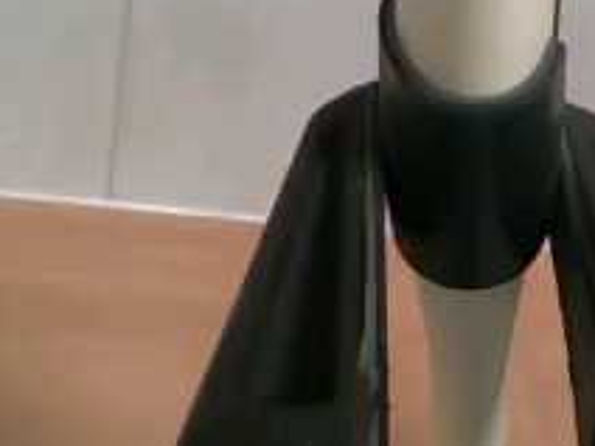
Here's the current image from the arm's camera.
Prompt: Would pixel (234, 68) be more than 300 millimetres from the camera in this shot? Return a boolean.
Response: true

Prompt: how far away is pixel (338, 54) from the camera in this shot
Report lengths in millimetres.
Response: 683 millimetres

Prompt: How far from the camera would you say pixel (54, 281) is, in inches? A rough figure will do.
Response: 25 inches

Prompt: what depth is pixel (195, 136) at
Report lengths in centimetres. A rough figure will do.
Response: 72 centimetres

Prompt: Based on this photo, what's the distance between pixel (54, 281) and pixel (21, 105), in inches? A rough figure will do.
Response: 6 inches

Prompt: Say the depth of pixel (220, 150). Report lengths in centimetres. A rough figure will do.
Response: 73 centimetres

